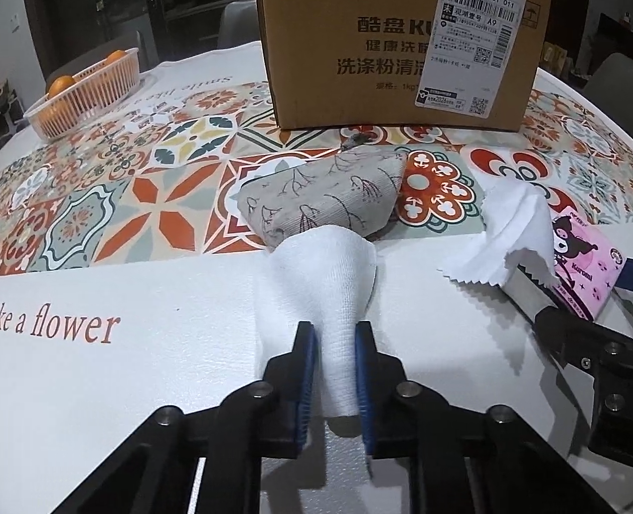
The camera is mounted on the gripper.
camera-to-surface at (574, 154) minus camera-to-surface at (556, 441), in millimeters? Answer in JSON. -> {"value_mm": 131}
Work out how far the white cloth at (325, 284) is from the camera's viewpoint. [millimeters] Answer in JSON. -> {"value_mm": 124}
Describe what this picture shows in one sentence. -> Black gripper jaws are around a piece of white fabric on a table with a patterned tile-style cover, with a patterned grey cloth item, a cardboard box, a pink packet and a basket of orange fruit also on the table.
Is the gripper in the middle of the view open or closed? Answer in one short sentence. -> The gripper is partly open, with the white fabric between its jaws.
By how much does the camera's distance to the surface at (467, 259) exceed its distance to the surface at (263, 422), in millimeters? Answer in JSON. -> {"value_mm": 79}
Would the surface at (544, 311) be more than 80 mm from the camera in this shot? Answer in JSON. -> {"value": true}
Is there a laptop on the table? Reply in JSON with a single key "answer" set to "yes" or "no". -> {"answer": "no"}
